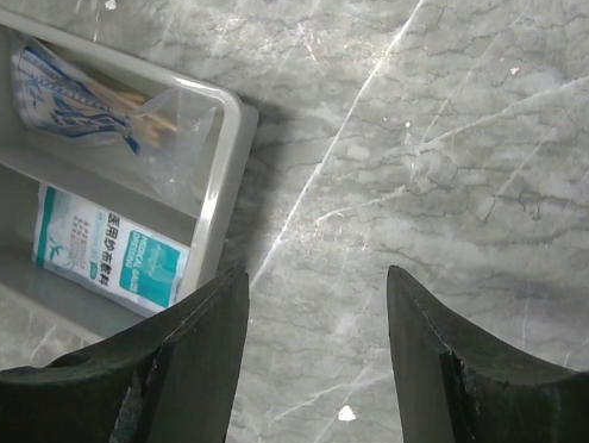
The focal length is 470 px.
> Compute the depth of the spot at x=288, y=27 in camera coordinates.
215 mm
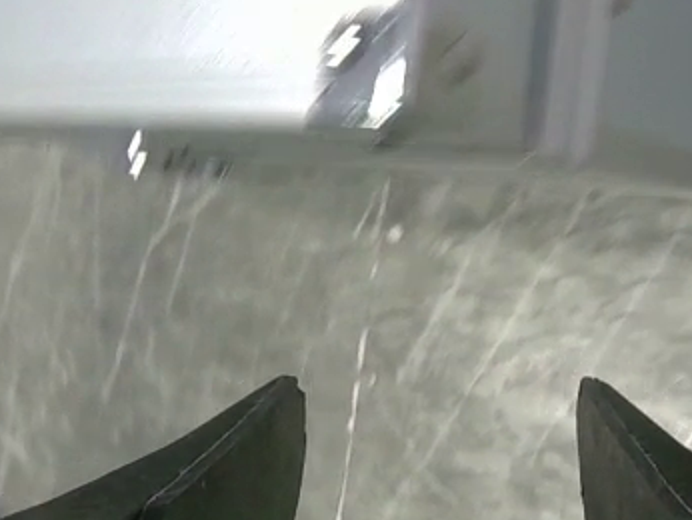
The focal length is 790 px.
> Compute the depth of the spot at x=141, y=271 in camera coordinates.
450 mm
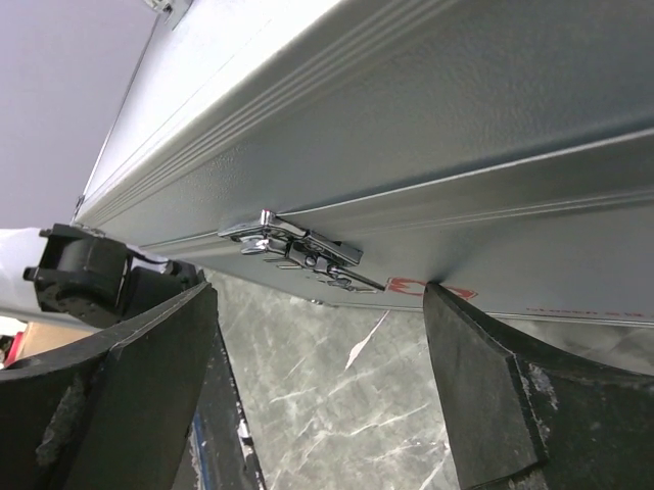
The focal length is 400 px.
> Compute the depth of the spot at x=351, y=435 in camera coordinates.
226 mm
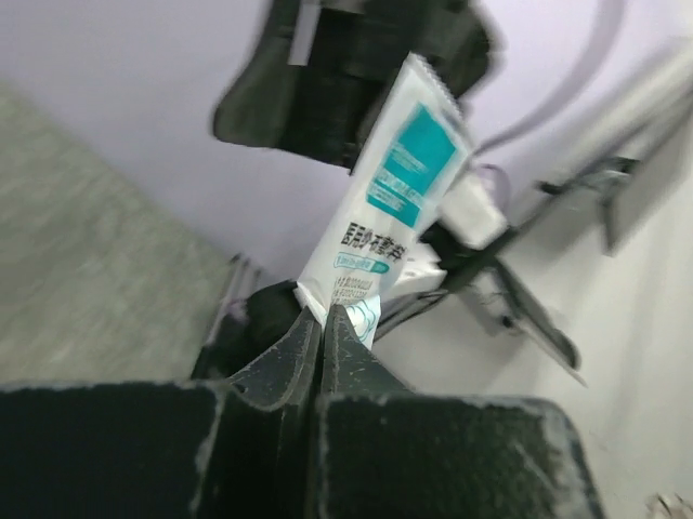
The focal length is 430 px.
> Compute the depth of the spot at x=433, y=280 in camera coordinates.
562 mm
